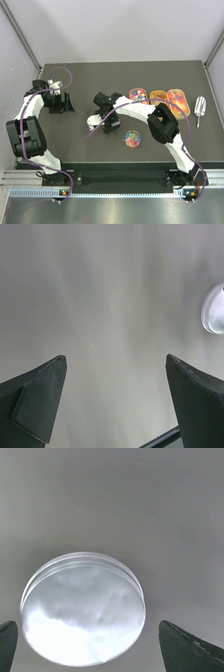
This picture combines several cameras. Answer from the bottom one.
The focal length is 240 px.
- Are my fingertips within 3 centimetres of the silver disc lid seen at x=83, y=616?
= Yep.
